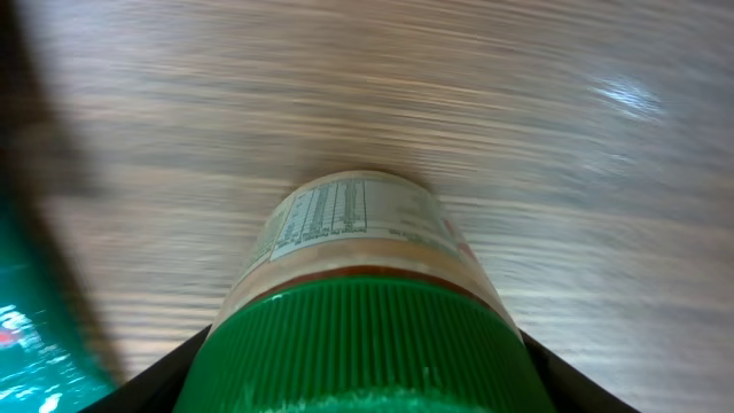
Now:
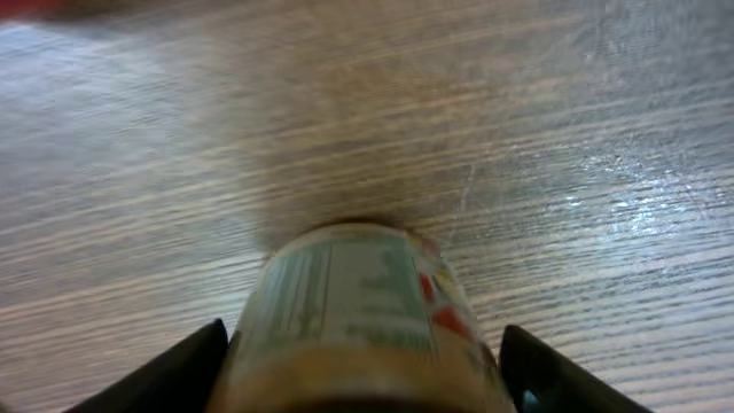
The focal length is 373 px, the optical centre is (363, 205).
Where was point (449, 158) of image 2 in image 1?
[633, 169]
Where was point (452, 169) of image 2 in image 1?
[630, 179]
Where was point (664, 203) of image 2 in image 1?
out of view
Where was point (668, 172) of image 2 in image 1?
out of view
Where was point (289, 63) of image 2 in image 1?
[564, 44]
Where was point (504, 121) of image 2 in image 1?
[686, 154]
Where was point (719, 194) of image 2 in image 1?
out of view
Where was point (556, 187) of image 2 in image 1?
[692, 221]
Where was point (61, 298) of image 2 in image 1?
[225, 181]
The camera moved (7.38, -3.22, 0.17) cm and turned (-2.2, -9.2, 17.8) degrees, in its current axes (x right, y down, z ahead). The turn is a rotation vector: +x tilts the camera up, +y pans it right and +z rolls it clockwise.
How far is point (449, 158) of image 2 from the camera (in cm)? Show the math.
In image 1: (633, 169)
Lens distortion: small
Corrected for the turn = (633, 169) rotated by (2.2, 9.2, -17.8) degrees = (708, 45)
Parallax in x = 708 - 449 = 259 px
Pixels from centre = 708 - 363 = 345 px
Depth = (focal length × move right - pixels from centre × move ahead) / parallax = (373 × 7.38 - 345 × 0.17) / 259 = (2752.74 - 58.65) / 259 = 2694.09 / 259 = 10.4 cm
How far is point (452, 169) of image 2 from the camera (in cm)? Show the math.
In image 1: (630, 179)
Lens distortion: small
Corrected for the turn = (630, 179) rotated by (2.2, 9.2, -17.8) degrees = (708, 57)
Parallax in x = 708 - 452 = 256 px
Pixels from centre = 708 - 363 = 345 px
Depth = (focal length × move right - pixels from centre × move ahead) / parallax = (373 × 7.38 - 345 × 0.17) / 256 = (2752.74 - 58.65) / 256 = 2694.09 / 256 = 10.5 cm
